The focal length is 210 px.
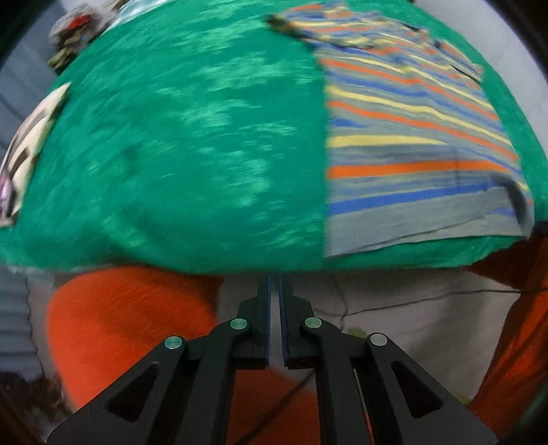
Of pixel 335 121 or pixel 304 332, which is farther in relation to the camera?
pixel 335 121

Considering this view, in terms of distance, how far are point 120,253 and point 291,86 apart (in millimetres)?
214

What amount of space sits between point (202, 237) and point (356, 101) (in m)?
0.17

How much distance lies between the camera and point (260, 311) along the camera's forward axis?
3.50 inches

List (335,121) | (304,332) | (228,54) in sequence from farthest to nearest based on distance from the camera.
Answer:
(228,54), (335,121), (304,332)

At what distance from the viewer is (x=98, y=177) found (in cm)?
16.0

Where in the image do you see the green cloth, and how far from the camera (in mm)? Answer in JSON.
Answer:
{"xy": [178, 137], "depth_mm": 157}

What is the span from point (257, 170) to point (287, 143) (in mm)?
31

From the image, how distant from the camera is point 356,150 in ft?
0.46

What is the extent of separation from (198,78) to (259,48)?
0.09 meters

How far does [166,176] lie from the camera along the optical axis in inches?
5.72

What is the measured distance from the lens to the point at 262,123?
15.4 centimetres

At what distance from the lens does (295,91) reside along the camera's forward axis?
163 mm

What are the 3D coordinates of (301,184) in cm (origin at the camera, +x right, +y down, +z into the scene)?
(2.1, -2.8, 13.6)

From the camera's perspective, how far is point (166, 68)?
0.657 feet

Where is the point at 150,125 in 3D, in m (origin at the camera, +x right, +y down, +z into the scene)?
(-0.119, -0.101, 0.168)

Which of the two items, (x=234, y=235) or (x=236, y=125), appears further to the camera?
(x=236, y=125)

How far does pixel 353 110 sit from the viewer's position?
0.481 feet
